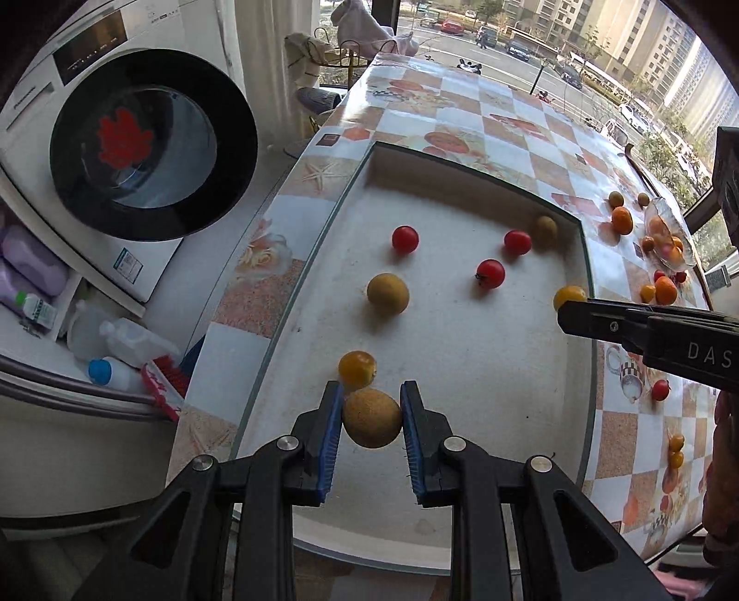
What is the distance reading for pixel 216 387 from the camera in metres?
0.168

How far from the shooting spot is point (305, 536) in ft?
0.387

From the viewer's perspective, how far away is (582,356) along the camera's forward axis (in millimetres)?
172

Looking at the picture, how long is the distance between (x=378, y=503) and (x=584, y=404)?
6.05 inches

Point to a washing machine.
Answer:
[115, 152]

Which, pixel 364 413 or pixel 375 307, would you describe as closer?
pixel 364 413

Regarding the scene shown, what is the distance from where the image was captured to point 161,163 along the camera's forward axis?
55.6 cm

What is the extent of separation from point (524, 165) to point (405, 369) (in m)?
0.293

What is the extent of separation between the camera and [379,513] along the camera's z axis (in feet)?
0.466

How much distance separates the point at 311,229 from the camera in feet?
0.713

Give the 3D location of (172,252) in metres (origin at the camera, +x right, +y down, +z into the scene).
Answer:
(-0.668, -0.212, 0.765)

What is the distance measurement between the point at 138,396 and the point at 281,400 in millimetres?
421

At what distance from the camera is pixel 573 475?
0.132 m

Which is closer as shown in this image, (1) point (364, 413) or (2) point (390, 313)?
(1) point (364, 413)

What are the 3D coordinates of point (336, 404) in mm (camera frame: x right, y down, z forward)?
(-13, 33, 101)

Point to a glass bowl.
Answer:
(665, 236)

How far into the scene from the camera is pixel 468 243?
219mm

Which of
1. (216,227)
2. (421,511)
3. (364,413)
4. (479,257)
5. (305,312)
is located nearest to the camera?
(364,413)

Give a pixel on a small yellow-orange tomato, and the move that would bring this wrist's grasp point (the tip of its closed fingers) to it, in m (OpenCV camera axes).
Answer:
(356,368), offset (-0.008, -0.005, 0.027)

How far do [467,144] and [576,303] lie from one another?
0.826 feet
